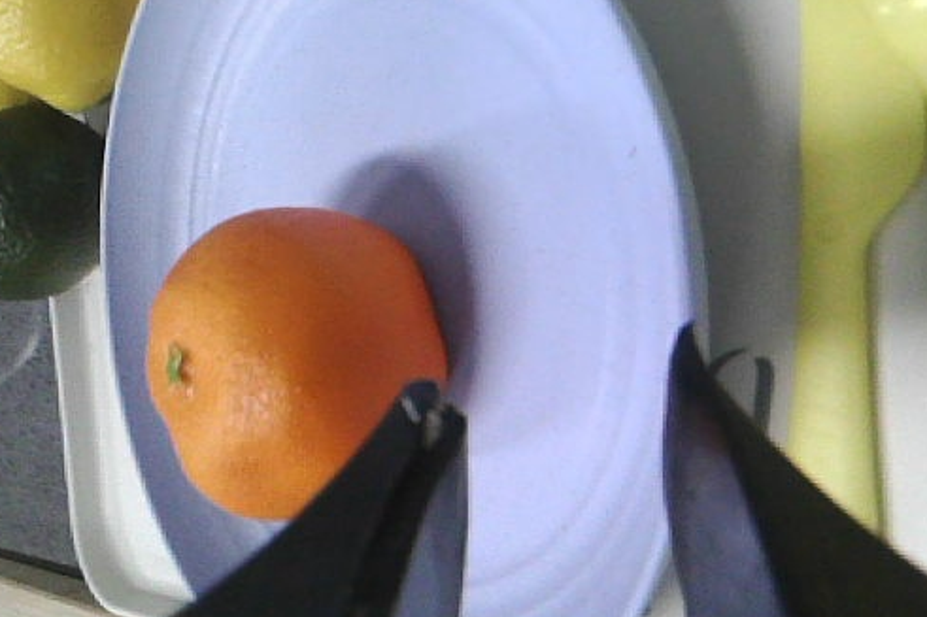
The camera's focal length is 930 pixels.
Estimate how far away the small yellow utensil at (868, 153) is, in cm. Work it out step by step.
Actual span ≈ 2.0 cm
Edges: (802, 153), (925, 153)
Apparent span = 925 - 802 = 123 px
Depth = focal length × actual span / apparent span = 930 × 2.0 / 123 = 15.1 cm
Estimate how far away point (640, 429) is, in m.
0.20
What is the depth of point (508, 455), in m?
0.22
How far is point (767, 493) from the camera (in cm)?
8.4
